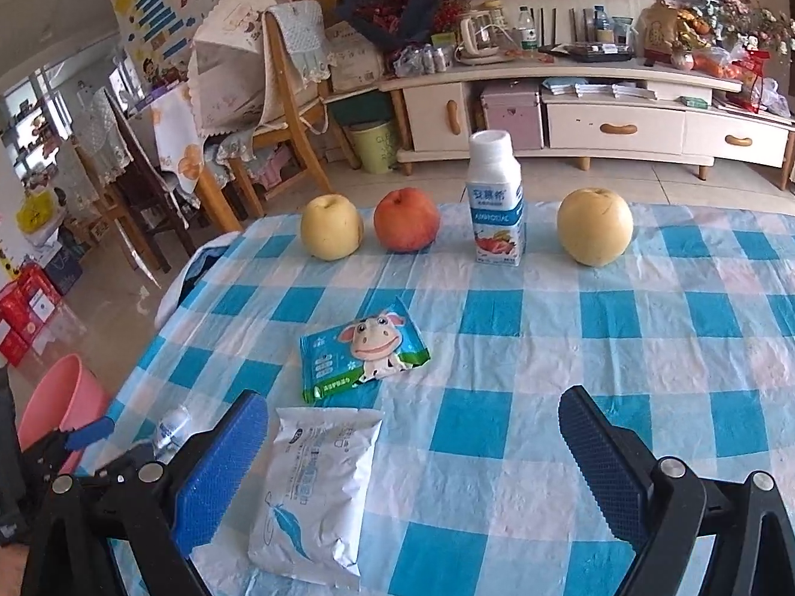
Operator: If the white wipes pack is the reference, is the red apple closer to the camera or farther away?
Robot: Farther.
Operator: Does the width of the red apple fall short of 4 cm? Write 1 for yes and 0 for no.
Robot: 0
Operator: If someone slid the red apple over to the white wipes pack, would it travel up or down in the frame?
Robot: Down.
